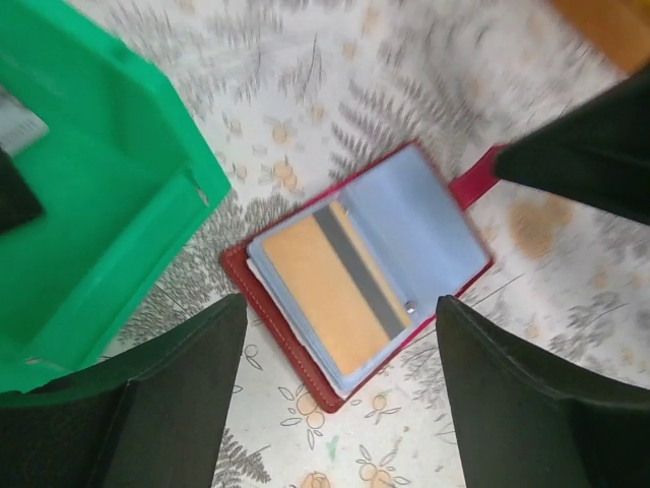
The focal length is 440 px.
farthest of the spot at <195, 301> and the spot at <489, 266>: the spot at <489, 266>
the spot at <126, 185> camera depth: 22.7 cm
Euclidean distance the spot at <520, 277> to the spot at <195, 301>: 22.5 cm
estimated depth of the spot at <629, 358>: 33.1 cm
